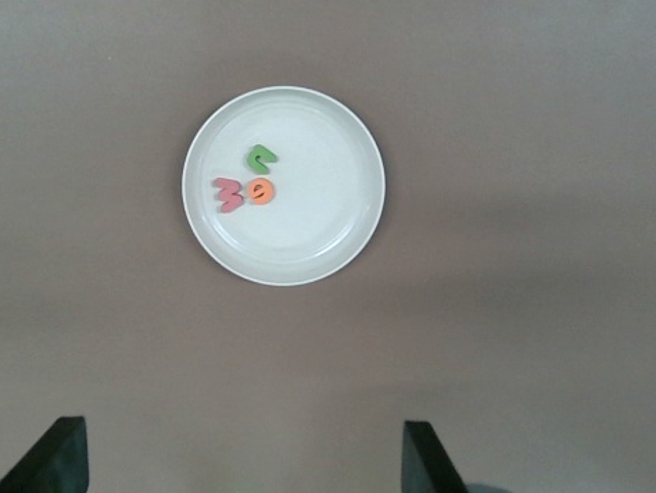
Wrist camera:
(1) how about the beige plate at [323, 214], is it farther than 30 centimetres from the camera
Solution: yes
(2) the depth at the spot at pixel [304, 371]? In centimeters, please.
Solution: approx. 61.2 centimetres
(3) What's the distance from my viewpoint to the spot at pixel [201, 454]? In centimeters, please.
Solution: approx. 63.5 centimetres
